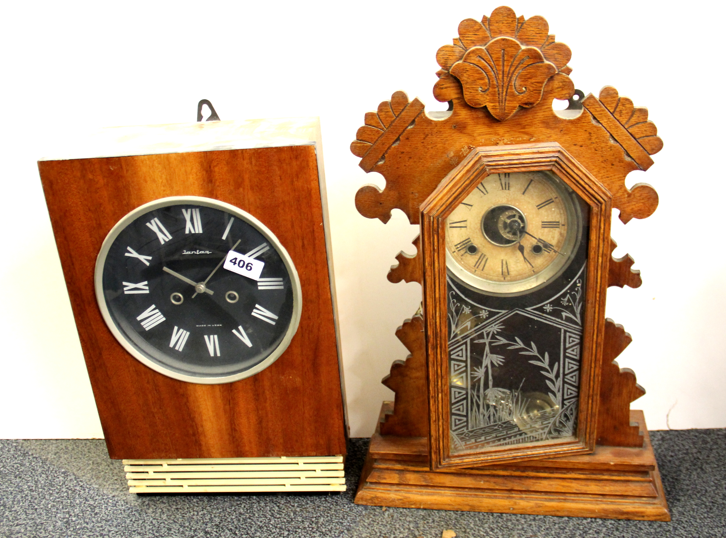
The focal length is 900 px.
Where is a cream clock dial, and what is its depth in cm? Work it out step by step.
Location: (512, 231)
Endpoints: (449, 268), (573, 198)
Span in the image = sqrt((573 - 449)^2 + (268 - 198)^2) = 142 px
Actual span ≈ 15.7 cm
Distance = focal length * actual span / span in the image = 900 * 15.7 / 142 = 99.5 cm
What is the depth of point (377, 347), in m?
1.249
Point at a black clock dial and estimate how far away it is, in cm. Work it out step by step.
Location: (198, 290)
Endpoints: (107, 241), (289, 338)
Span in the image = sqrt((289 - 107)^2 + (338 - 241)^2) = 206 px
Actual span ≈ 23.5 cm
Distance = focal length * actual span / span in the image = 900 * 23.5 / 206 = 102.7 cm
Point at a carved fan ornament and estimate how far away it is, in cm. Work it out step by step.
Location: (504, 60)
Endpoints: (440, 64), (570, 54)
Span in the image = sqrt((570 - 440)^2 + (64 - 54)^2) = 130 px
Actual span ≈ 13.6 cm
Distance = focal length * actual span / span in the image = 900 * 13.6 / 130 = 94.2 cm
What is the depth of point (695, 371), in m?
1.229
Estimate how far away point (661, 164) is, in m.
1.130
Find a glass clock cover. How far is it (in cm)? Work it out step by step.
Location: (515, 312)
Endpoints: (507, 445), (524, 173)
Span in the image = sqrt((524 - 507)^2 + (445 - 173)^2) = 273 px
Actual span ≈ 30.7 cm
Distance = focal length * actual span / span in the image = 900 * 30.7 / 273 = 101.2 cm
